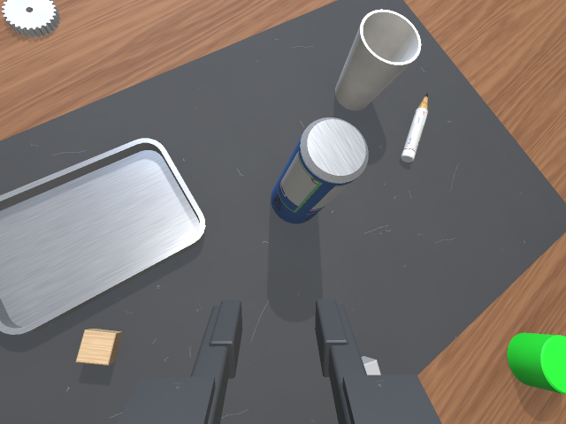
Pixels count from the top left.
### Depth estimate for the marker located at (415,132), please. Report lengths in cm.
41.9 cm

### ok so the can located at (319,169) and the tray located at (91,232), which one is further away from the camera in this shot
The tray

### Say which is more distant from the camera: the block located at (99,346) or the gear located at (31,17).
The gear

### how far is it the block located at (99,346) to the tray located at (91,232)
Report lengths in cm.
10.4 cm

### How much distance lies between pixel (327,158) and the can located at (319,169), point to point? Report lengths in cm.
1.0 cm

